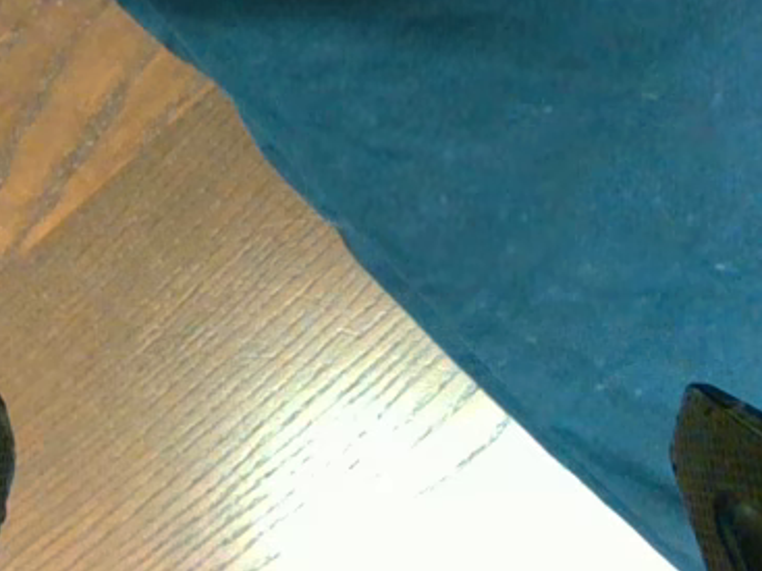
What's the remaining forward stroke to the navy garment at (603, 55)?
15.0 cm

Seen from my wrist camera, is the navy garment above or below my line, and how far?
up by 2.2 cm

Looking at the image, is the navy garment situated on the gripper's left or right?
right

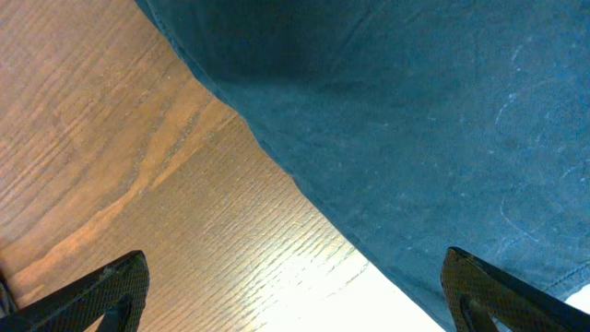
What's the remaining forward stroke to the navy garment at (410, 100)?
15.0 cm

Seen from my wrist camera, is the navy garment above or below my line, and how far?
up by 2.2 cm

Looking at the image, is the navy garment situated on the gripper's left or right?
right

